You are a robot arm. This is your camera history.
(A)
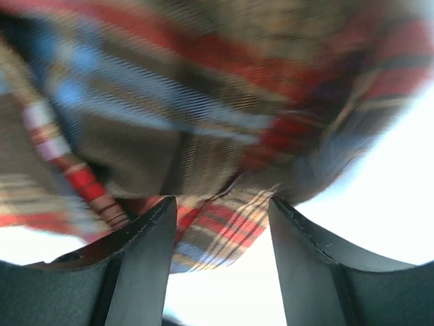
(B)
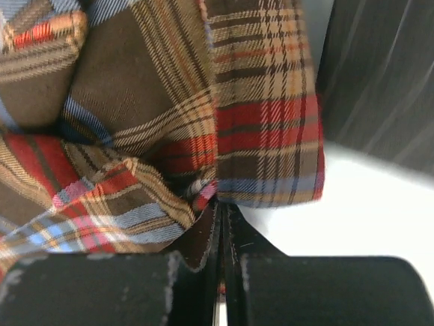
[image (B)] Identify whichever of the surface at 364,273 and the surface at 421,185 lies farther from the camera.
The surface at 421,185, it's more distant.
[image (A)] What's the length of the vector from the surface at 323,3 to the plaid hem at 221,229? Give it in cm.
About 11.9 cm, straight-line.
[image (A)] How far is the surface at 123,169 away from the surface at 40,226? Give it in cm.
About 6.4 cm apart.
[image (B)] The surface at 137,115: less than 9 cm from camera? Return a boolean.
false
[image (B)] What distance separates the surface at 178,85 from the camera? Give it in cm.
13.9 cm, roughly.
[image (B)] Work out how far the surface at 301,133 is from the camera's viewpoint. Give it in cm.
Close to 12.4 cm.
